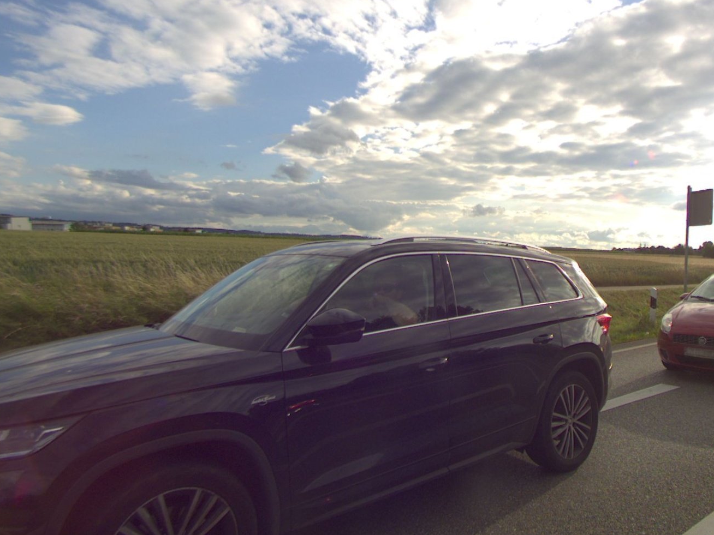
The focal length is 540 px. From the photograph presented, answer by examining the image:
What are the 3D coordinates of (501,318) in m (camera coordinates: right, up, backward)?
(0.93, -0.32, -3.39)

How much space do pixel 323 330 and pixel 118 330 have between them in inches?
52.5

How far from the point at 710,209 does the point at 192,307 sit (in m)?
15.9

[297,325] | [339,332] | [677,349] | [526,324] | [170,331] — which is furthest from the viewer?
[677,349]

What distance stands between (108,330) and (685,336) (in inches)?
257

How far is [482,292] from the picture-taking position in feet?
12.8

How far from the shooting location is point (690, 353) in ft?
20.7

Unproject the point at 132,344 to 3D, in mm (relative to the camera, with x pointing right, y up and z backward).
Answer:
(-1406, -474, -3596)

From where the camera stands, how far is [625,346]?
30.6 ft

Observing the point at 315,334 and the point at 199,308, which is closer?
the point at 199,308

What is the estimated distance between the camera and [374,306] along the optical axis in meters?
3.45

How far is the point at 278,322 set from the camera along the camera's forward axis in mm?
4235

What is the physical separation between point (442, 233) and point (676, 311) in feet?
17.1

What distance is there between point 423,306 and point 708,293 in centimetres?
639

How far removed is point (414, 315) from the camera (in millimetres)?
3064

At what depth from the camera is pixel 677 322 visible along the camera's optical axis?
671cm

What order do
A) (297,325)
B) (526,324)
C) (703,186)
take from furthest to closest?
(703,186) → (297,325) → (526,324)

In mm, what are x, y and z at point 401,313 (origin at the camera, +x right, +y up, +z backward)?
(261, -259, -3126)

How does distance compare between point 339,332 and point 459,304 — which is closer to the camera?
point 459,304

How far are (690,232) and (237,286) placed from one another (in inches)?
614

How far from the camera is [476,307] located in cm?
392

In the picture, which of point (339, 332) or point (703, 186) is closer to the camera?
point (339, 332)

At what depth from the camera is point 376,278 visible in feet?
11.2
